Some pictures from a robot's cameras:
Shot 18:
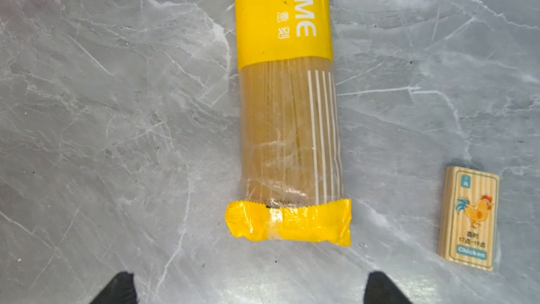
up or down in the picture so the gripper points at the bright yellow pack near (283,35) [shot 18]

up

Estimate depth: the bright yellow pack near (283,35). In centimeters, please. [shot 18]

24.0 cm

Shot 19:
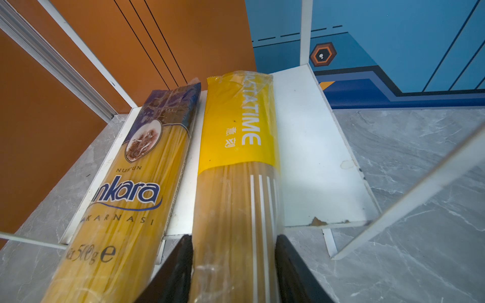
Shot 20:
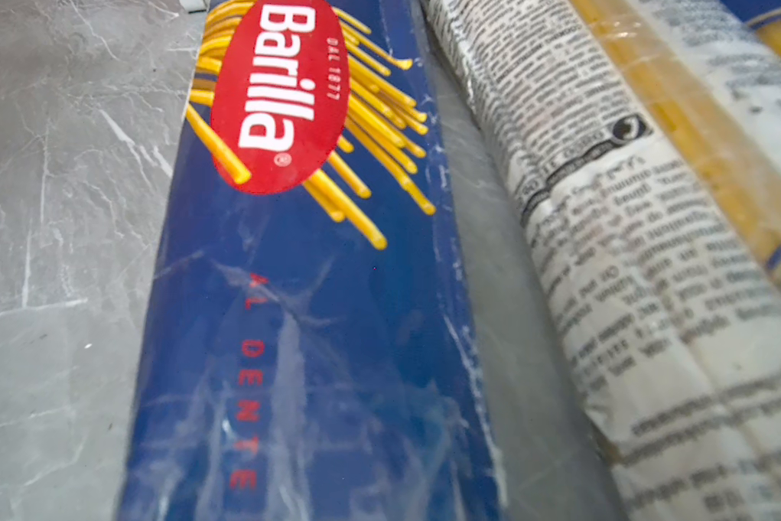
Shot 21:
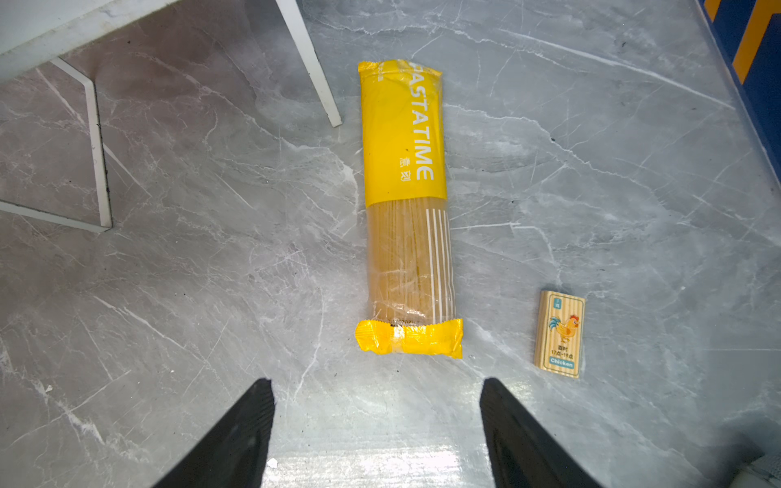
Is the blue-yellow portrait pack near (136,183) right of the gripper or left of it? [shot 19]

left

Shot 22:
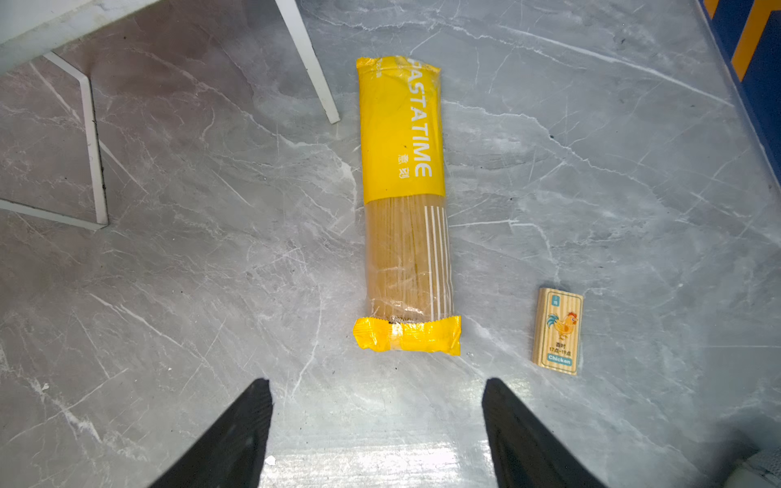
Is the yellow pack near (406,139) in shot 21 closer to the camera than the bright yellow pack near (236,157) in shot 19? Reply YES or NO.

NO

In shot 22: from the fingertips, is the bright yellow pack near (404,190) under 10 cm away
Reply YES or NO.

NO

